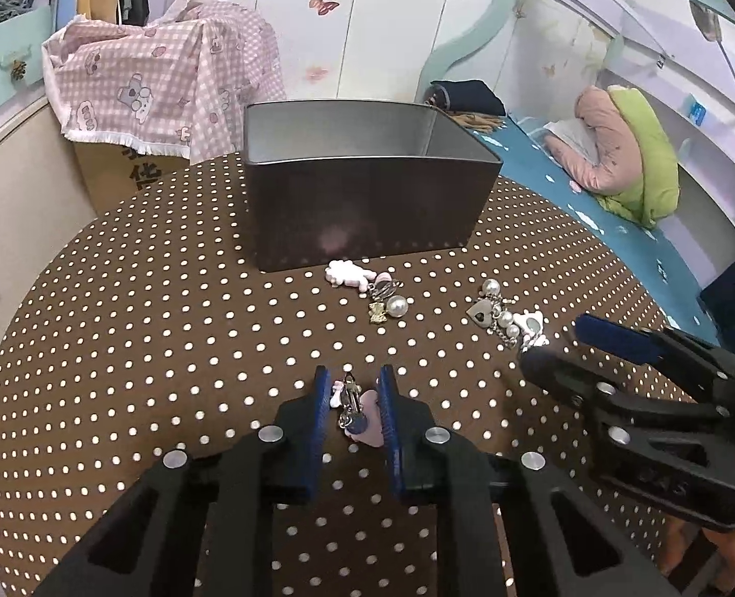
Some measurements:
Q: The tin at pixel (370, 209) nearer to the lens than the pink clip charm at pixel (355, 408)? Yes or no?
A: No
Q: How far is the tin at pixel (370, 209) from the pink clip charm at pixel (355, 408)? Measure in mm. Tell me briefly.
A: Somewhere around 98 millimeters.
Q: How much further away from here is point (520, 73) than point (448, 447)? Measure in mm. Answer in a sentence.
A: It's 1144 millimeters deeper.
